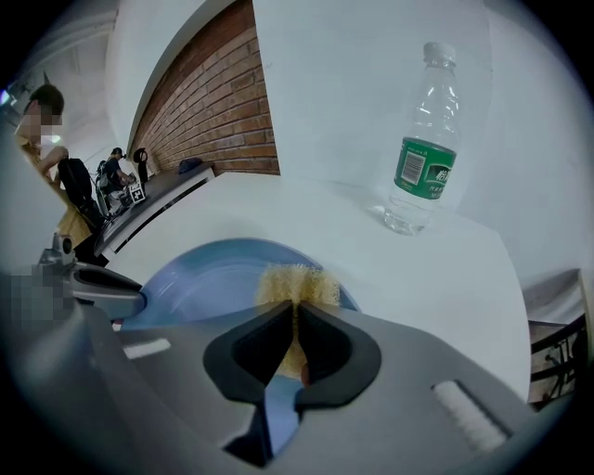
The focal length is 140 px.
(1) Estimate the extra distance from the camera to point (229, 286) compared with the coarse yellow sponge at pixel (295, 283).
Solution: 0.03 m
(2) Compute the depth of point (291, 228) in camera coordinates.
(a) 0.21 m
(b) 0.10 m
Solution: a
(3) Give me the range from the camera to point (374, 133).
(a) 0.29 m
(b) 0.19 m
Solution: b
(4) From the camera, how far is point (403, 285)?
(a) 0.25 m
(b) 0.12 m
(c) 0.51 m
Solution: b
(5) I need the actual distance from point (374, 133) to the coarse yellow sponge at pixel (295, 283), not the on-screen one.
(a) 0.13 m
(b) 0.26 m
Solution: b
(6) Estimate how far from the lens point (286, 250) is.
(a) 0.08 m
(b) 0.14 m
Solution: b
